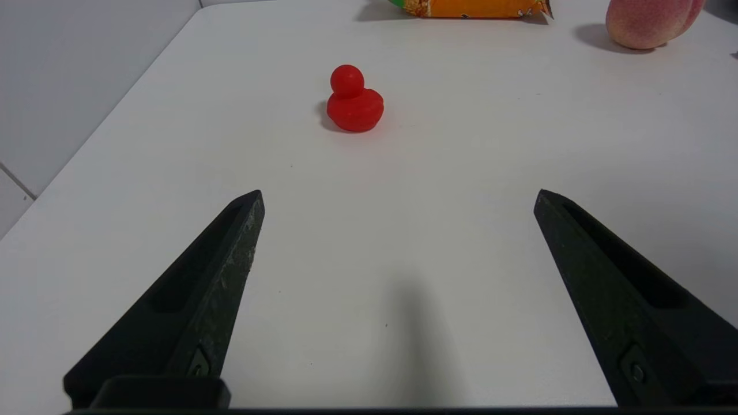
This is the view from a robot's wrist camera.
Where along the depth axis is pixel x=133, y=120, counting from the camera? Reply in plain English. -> The camera is 40.5 centimeters from pixel x=133, y=120.
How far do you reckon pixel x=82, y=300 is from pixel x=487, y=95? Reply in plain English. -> Just about 39.3 centimeters.
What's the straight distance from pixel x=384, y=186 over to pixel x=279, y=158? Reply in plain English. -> About 10.5 centimeters apart.
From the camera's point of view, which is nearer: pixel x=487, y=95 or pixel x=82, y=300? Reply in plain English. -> Pixel x=82, y=300 is nearer the lens.
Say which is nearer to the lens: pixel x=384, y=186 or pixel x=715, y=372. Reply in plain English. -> The closer one is pixel x=715, y=372.
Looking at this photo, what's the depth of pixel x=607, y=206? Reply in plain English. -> 27.5 centimeters or so.
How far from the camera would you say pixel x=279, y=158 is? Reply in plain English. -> Estimated at 34.2 centimeters.
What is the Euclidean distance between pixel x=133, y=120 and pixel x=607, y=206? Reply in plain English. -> My estimate is 46.3 centimeters.
